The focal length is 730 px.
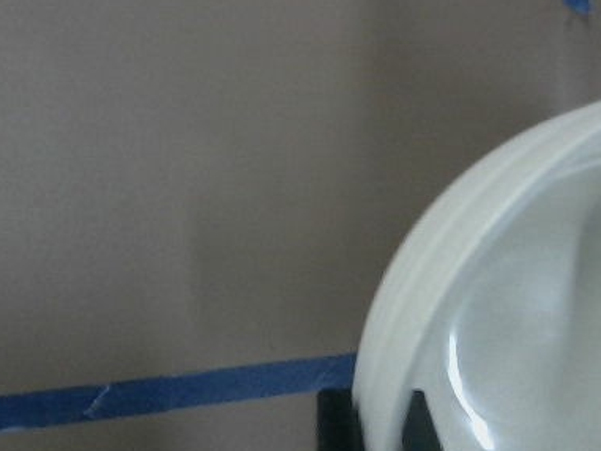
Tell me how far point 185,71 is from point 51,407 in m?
0.101

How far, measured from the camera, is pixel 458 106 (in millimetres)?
216

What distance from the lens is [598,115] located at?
0.154 meters

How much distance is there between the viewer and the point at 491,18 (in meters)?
0.213

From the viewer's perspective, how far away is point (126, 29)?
196 mm

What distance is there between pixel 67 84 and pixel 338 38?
0.076 m

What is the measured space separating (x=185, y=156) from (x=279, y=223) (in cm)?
3.3

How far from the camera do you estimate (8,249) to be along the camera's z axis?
0.201 meters

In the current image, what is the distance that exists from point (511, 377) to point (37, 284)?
133mm

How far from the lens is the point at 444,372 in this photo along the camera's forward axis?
19.9cm

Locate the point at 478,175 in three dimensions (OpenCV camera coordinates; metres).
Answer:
(0.039, -0.011, 0.159)

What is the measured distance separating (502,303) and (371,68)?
0.076m

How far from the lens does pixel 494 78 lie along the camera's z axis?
0.711 ft

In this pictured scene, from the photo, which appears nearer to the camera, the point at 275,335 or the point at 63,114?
the point at 63,114

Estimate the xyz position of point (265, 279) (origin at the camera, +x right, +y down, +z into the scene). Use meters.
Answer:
(-0.010, 0.016, 0.214)

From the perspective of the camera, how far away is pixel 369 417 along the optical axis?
5.67 inches

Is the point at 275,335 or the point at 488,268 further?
the point at 275,335

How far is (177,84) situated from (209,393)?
8.9 centimetres

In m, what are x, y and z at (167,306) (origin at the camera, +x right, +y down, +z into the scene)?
(-0.038, 0.023, 0.211)

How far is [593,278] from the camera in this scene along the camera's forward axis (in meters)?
0.199
